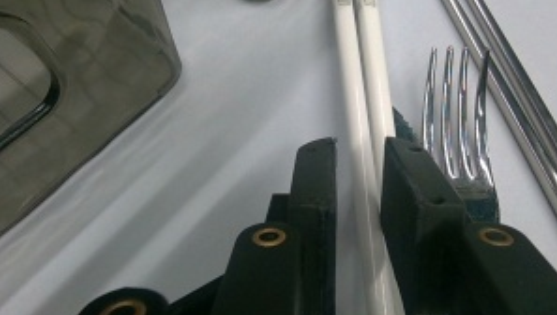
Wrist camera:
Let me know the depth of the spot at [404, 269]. 7.8 centimeters.
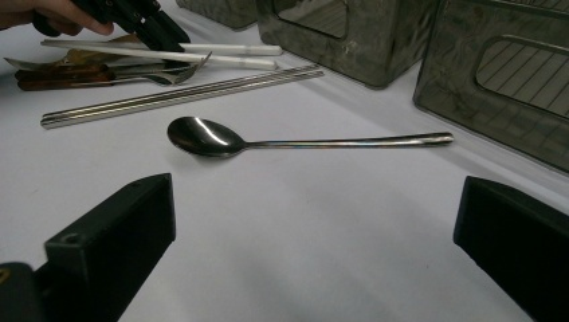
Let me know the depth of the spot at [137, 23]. 26.1 centimeters.
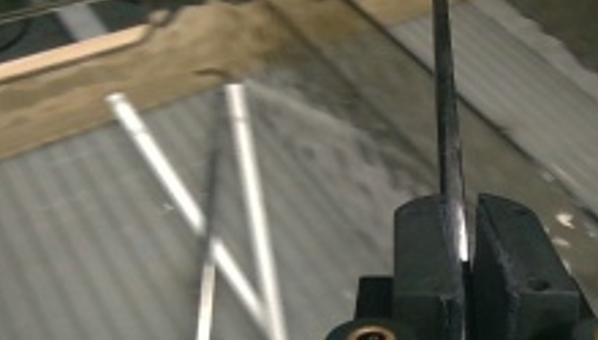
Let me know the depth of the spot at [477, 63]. 36.3 centimeters.
